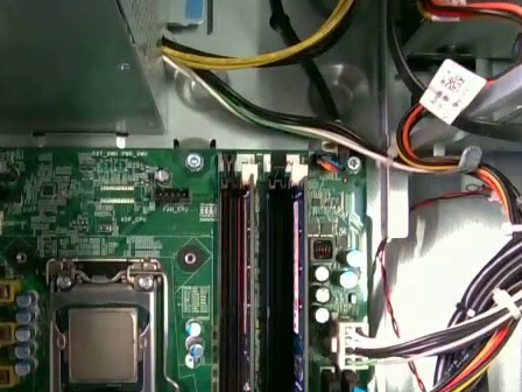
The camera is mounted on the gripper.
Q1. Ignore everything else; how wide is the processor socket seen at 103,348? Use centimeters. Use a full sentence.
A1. In reality, the processor socket seen at 103,348 is 3.1cm wide.

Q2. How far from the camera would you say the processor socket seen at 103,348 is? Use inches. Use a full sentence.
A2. Along the camera's viewing axis, the processor socket seen at 103,348 is 7.8in out.

